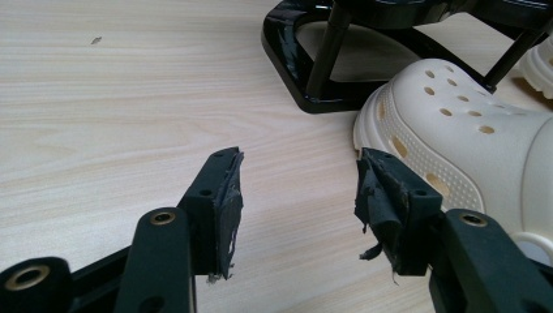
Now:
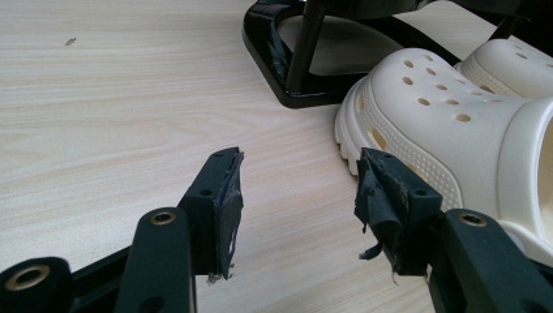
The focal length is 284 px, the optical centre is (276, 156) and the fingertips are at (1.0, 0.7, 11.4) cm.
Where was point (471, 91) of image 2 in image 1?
[493, 104]
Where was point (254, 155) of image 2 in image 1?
[274, 158]
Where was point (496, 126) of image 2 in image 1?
[521, 139]
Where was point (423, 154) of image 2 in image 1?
[445, 164]
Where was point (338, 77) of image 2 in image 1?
[358, 84]
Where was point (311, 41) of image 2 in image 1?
[333, 48]
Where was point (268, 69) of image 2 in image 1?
[287, 74]
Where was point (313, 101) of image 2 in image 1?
[332, 106]
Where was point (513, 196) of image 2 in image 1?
[538, 208]
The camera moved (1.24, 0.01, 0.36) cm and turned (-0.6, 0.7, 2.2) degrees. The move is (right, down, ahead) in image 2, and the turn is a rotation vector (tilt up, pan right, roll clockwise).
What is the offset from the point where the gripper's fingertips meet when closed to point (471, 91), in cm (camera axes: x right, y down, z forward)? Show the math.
Match in image 1: (493, 104)
Lens distortion: small
Without the rotation = (493, 104) rotated by (0.6, -0.7, -2.2) degrees = (486, 93)
Parallax in x = 486 - 471 = 15 px
Pixels from centre = 486 - 276 = 210 px
Depth = (focal length · move right - pixels from centre · move ahead) / parallax = (284 · 1.24 - 210 · 0.36) / 15 = (352.16 - 75.6) / 15 = 276.56 / 15 = 18.4 cm
Right of the camera ≈ 12.8 cm
Down from the camera ≈ -4.2 cm
From the fingertips = (right, down, depth) - fingertips = (12.8, -4.2, 18.4) - (1.0, 0.7, 11.4) = (11.8, -4.9, 7.0) cm
Between the fingers? no
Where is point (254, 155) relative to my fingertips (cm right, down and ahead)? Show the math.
Match in image 1: (274, 158)
Lens distortion: small
Without the rotation = (274, 158) rotated by (0.6, -0.7, -2.2) degrees = (271, 155)
Parallax in x = 271 - 254 = 17 px
Pixels from centre = 271 - 276 = -5 px
Depth = (focal length · move right - pixels from centre · move ahead) / parallax = (284 · 1.24 - (-5) · 0.36) / 17 = (352.16 - (-1.8)) / 17 = 353.96 / 17 = 20.8 cm
Right of the camera = (x - centre x) · depth / focal length = (254 - 276) · 20.8 / 284 = -1.6 cm
Down from the camera = (y - centre y) · depth / focal length = (155 - 156) · 20.8 / 284 = -0.1 cm
From the fingertips = (right, down, depth) - fingertips = (-1.6, -0.1, 20.8) - (1.0, 0.7, 11.4) = (-2.6, -0.8, 9.4) cm
Between the fingers? no
